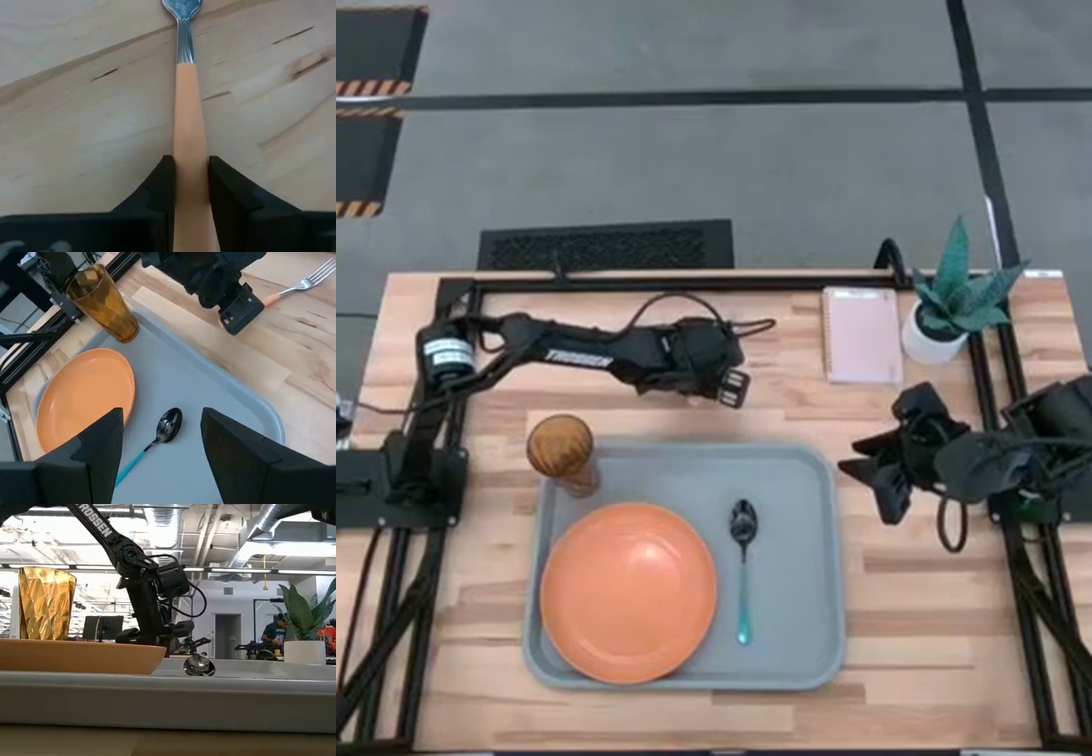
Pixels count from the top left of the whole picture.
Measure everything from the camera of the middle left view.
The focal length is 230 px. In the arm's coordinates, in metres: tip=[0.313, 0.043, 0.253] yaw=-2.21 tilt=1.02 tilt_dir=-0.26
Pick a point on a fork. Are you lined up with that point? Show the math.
Fork: pixel (306, 283)
Where the gripper would land if lowered straight down: (249, 481)
Error right in the image ≈ 0.164 m
Error up in the image ≈ 0.306 m
Image right, in the arm's axes = (cos(yaw), sin(yaw)) = (cos(-2.21), sin(-2.21)) = (-0.597, -0.803)
Image up, in the arm's axes = (-sin(yaw), cos(yaw)) = (0.803, -0.597)
Move = error right × image right + error up × image up = 0.164 × (-0.597, -0.803) + 0.306 × (0.803, -0.597) = (0.148, -0.314) m
Goal = tip + move = (0.313, 0.043) + (0.148, -0.314) = (0.461, -0.271) m
Length of the move = √(0.148² + (-0.314)²) = 0.347 m
Lined up (within 0.02 m)? 0.347 ≥ 0.02, so no
